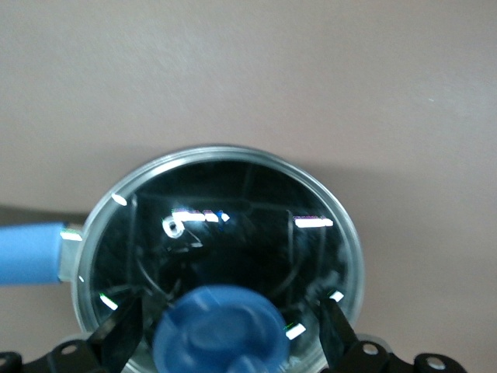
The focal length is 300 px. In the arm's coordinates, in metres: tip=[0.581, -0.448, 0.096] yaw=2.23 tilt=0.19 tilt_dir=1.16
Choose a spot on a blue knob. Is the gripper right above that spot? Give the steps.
Blue knob: at (220, 330)
Where the gripper would land: (232, 303)
Offset right in the image: about -0.006 m
Offset up in the image: about -0.001 m
Image right, in the arm's axes = (cos(yaw), sin(yaw)) = (cos(2.23), sin(2.23)) = (-0.612, 0.790)
Image up, in the arm's axes = (-sin(yaw), cos(yaw)) = (-0.790, -0.612)
Move = offset right * image right + offset up * image up = -0.006 * (-0.612, 0.790) + (-0.001) * (-0.790, -0.612) = (0.004, -0.004) m
Goal = tip + move = (0.581, -0.448) + (0.004, -0.004) = (0.585, -0.452) m
Distance to move = sqrt(0.004^2 + (-0.004)^2) = 0.006 m
Lined up (within 0.02 m)? 0.006 < 0.02, so yes
